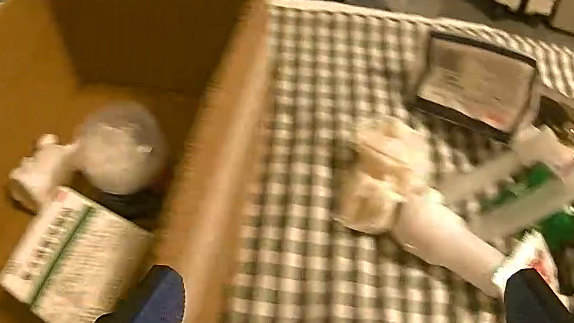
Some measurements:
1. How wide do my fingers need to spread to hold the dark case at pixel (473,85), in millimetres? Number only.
76
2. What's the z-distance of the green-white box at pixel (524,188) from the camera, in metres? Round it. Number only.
0.33
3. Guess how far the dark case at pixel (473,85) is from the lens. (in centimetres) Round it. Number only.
37
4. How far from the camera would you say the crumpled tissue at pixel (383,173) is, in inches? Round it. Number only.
13
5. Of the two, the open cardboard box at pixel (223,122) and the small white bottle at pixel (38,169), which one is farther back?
small white bottle
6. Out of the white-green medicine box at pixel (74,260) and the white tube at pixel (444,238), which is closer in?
white-green medicine box
